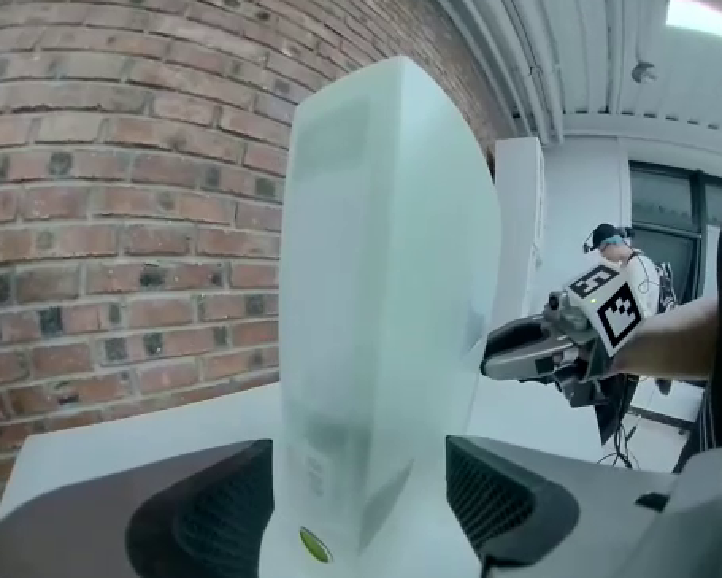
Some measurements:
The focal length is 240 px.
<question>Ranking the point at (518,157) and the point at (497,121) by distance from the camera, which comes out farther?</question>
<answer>point at (497,121)</answer>
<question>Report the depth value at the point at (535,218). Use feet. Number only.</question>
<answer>3.8</answer>
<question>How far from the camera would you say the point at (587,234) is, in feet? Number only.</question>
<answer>5.7</answer>
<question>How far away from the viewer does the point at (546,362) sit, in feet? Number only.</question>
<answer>0.7</answer>
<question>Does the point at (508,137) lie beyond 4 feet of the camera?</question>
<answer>Yes.</answer>
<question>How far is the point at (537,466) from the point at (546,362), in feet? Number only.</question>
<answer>0.7</answer>
